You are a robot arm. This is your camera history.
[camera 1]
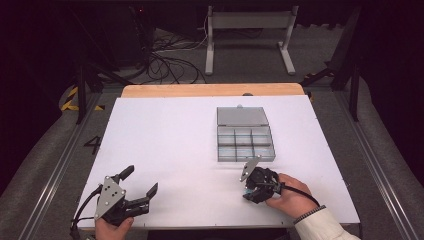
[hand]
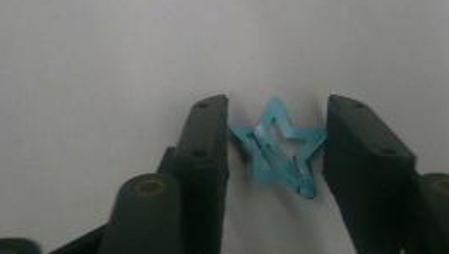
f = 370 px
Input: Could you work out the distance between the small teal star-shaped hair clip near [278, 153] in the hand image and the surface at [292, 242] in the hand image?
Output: Around 3.2 centimeters.
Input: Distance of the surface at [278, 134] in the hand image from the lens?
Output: Around 10.2 centimeters.
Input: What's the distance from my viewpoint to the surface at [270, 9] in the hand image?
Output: Around 11.1 centimeters.
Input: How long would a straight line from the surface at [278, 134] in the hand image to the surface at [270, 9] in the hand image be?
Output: Around 3.9 centimeters.
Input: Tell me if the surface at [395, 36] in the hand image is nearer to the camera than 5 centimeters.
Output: Nope.
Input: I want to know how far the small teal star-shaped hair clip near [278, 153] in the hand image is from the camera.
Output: Around 9.5 centimeters.
